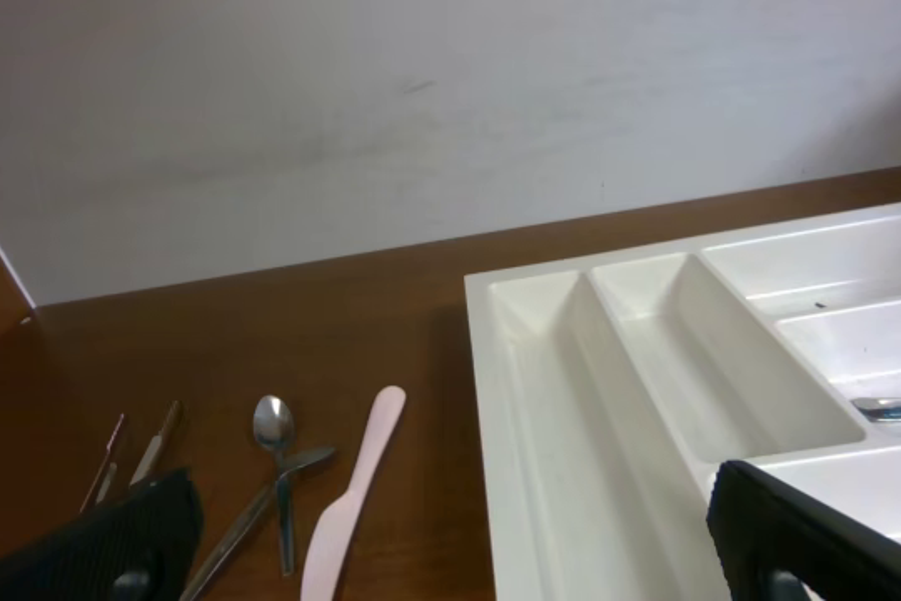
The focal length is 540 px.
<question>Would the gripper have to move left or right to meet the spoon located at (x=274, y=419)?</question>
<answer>left</answer>
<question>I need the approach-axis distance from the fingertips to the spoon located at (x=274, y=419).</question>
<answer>22.3cm</answer>
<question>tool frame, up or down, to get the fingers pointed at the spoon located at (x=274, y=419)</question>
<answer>down</answer>
